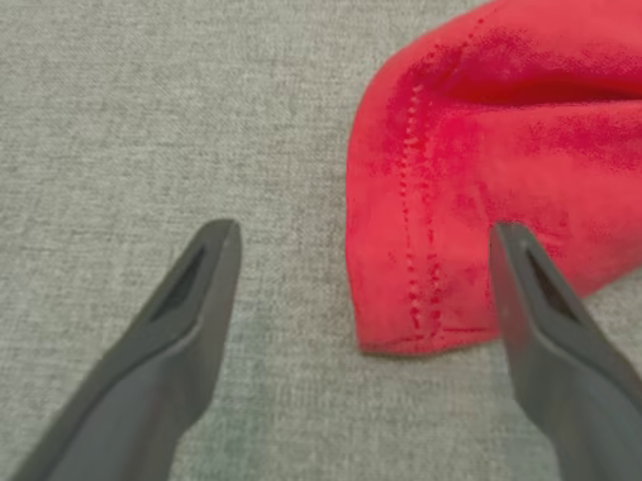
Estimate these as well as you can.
### For this image, determine the depth of point (138, 0). Answer in centimeters.
Close to 17.9 cm.

### which is nearer, point (623, 465) or point (505, 227)
Closer: point (623, 465)

### Which of these two is further from the camera: point (527, 368), point (162, 158)?
My answer is point (162, 158).

### What's the spatial distance between point (423, 358) and point (505, 227), in centimeters?
About 3.2 cm.

### Guess how far point (182, 229) is from the lens. Answer in centimeters.
Roughly 13.4 cm from the viewpoint.

